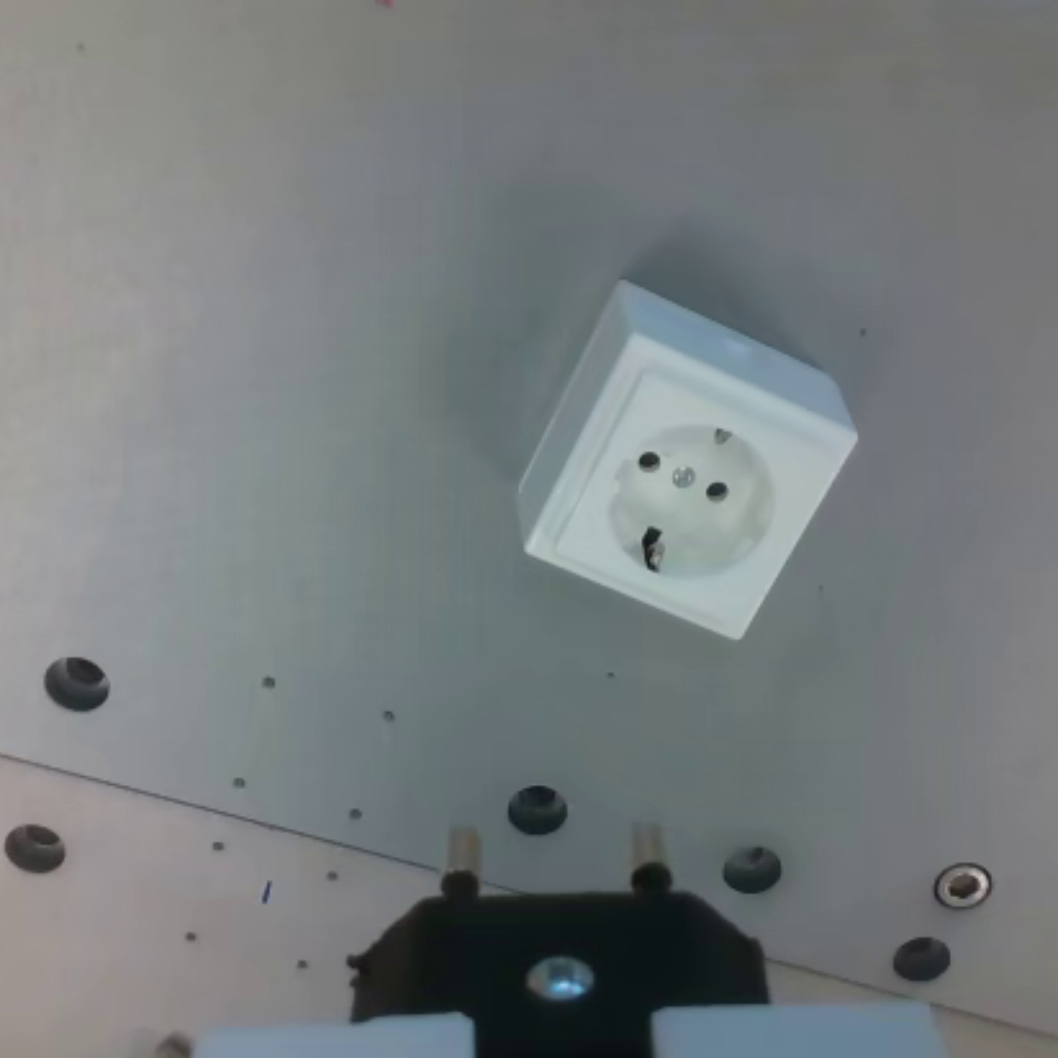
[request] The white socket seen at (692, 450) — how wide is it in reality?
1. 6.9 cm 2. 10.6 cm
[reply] 1
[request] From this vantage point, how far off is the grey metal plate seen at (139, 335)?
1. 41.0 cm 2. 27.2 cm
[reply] 1
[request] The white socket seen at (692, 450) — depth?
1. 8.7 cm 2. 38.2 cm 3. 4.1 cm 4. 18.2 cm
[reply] 2
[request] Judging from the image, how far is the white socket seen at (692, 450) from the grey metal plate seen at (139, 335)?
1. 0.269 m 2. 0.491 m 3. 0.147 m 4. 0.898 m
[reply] 3
